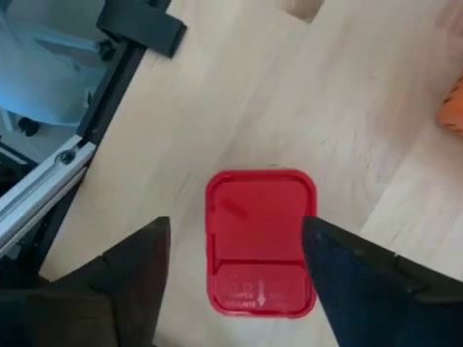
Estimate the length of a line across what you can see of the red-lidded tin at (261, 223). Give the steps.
Real size ≈ 6.4 cm
Edges: (261, 170), (261, 316)
Apparent size = 316 - 170 = 146 px
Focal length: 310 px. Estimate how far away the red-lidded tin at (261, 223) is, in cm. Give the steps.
Distance from the camera = focal length × real size / apparent size = 310 × 6.4 / 146 = 13.6 cm
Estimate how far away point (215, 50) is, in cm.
21.0
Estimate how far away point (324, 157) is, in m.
0.205
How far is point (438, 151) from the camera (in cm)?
19.5
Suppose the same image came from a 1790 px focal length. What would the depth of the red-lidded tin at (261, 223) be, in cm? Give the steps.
Distance from the camera = focal length × real size / apparent size = 1790 × 6.4 / 146 = 78.5 cm
